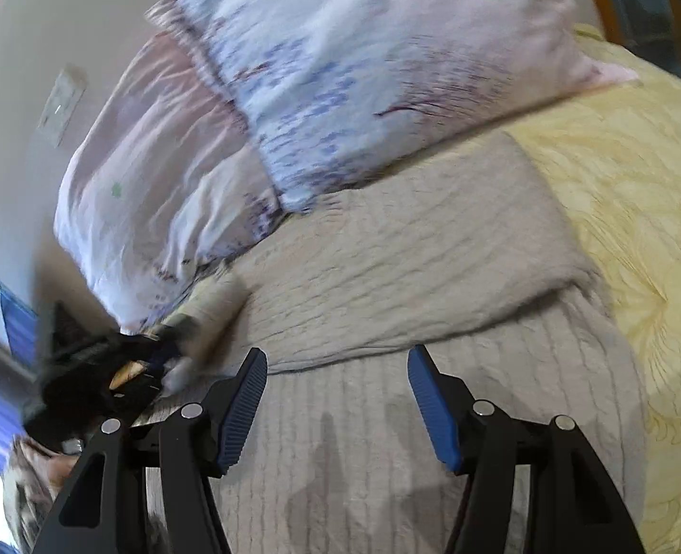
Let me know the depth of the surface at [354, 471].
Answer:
14.3 cm
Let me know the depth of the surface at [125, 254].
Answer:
37.6 cm
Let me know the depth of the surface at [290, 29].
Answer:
22.0 cm
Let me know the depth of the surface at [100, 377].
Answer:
16.5 cm
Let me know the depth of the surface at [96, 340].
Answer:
15.8 cm
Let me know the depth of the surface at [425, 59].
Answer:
20.5 cm
